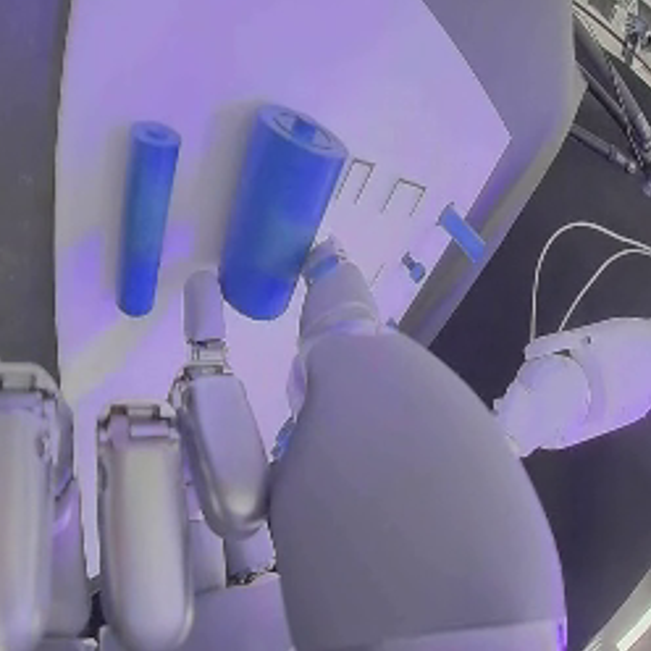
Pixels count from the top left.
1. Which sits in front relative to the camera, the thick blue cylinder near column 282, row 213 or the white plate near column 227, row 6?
The white plate
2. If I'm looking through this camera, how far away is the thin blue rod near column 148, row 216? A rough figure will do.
90 millimetres
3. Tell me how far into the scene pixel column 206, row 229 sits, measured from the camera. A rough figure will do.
131 millimetres
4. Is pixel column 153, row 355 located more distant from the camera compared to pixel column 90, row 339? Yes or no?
Yes
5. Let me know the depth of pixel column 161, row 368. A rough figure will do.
159 millimetres
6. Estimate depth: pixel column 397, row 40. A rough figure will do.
142 millimetres
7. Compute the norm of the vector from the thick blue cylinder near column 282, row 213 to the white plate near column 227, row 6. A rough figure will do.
54 millimetres
